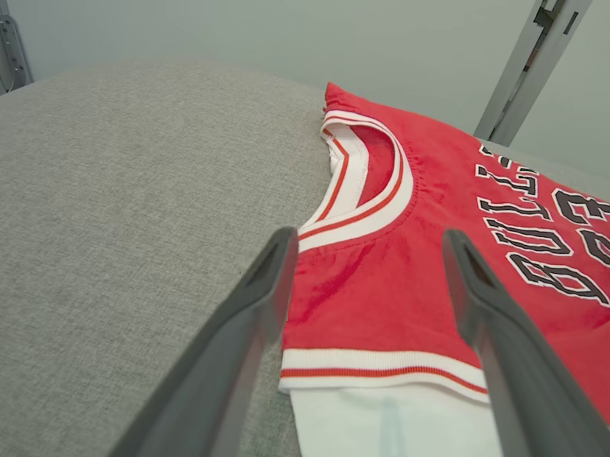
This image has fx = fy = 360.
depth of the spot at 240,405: 2.8 inches
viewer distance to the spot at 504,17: 20.8 inches
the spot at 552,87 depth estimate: 22.4 inches
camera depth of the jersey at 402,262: 7.7 inches
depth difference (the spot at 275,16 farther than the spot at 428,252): 17.4 inches
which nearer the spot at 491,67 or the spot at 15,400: the spot at 15,400
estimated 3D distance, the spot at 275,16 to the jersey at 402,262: 24.0 inches
